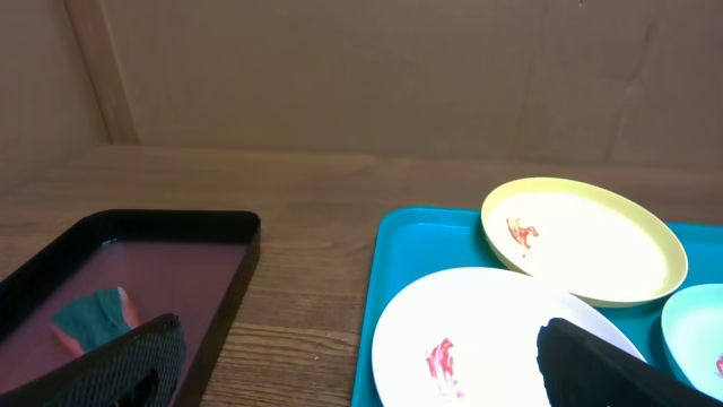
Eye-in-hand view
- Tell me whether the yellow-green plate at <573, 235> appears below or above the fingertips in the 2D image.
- above
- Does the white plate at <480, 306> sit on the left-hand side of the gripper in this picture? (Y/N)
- N
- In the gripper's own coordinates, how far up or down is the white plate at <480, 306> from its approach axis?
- down by 14.5 centimeters
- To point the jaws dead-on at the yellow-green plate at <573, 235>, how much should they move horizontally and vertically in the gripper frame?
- right by 22.9 centimeters, down by 13.2 centimeters
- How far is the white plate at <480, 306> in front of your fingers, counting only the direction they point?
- around 17.4 centimeters
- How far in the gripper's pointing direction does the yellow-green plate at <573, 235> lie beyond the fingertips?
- around 27.1 centimeters
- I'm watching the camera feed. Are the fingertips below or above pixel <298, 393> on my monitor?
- above
